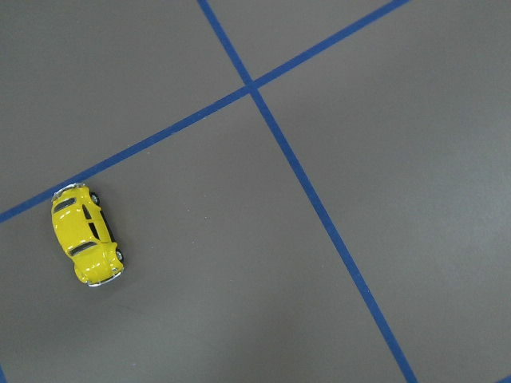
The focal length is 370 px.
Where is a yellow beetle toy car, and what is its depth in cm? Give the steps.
Position in the image: (81, 227)
Endpoints: (64, 187), (104, 282)
Span in pixels = √((104 - 64)² + (282 - 187)²) = 103 px
Physical span ≈ 11.3 cm
Depth = focal length × physical span / span in pixels = 370 × 11.3 / 103 = 40.6 cm
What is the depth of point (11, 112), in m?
0.437
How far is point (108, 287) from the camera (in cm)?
40.8
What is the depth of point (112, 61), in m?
0.434
